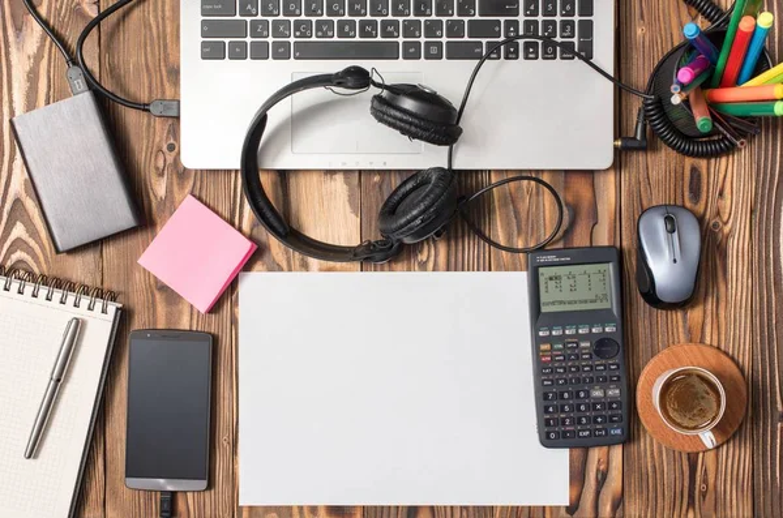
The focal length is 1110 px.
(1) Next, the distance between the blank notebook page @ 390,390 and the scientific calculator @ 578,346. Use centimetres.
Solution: About 17.2 centimetres.
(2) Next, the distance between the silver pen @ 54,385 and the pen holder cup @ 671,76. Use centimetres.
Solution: About 61.1 centimetres.
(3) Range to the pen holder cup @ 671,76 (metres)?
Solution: About 0.973 metres.
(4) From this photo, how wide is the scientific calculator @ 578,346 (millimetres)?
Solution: About 79 millimetres.
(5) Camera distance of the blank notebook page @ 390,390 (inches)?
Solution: About 39.3 inches.
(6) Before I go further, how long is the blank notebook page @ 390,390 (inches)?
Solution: About 11.9 inches.
